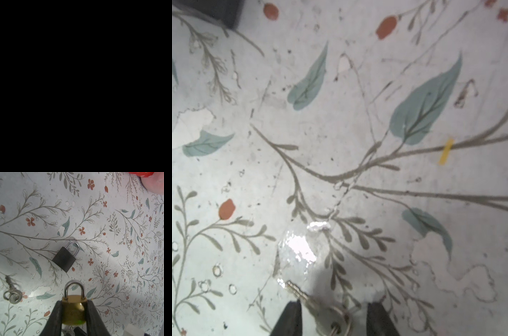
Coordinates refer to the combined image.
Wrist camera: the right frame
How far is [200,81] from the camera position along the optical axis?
11.5cm

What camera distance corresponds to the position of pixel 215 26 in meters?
0.111

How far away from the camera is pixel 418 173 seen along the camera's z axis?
8.8cm

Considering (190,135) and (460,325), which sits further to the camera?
(190,135)

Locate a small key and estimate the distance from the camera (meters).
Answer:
(328, 318), 0.100 meters

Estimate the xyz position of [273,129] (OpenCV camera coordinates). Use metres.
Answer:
(-0.029, -0.015, 0.105)

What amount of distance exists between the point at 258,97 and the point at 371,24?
0.176 ft

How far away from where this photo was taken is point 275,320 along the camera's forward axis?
10.8 cm

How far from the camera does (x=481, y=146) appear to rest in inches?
3.23

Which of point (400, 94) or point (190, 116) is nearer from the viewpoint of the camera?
point (400, 94)

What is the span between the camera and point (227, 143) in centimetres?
11.2

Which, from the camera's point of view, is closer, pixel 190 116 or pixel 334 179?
pixel 334 179

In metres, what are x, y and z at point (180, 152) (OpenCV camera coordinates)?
(-0.082, -0.007, 0.121)

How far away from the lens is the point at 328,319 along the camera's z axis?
0.100 metres

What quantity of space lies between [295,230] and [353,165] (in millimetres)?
37

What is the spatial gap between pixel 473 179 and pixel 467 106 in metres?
0.023

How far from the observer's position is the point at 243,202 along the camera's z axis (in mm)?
111

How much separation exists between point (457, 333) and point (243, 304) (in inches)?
3.73
